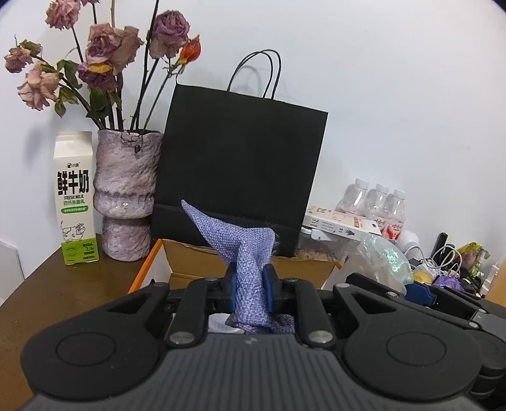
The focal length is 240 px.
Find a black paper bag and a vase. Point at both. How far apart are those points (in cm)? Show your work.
Black paper bag: pixel (239, 157), depth ~ 36.0 cm
Vase: pixel (127, 157), depth ~ 32.7 cm
Difference in the image plane ~ 17.7 cm
Depth difference = 36.0 - 32.7 = 3.3 cm
Total distance = sqrt(difference in the image plane**2 + depth difference**2) = sqrt(17.7**2 + 3.3**2) = 18.0 cm
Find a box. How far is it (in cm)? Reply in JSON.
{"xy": [354, 227], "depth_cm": 38.5}
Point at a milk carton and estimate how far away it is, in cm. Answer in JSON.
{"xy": [72, 157], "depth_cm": 28.6}
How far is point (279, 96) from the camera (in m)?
0.44
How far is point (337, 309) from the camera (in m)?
0.08
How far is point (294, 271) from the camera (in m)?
0.41
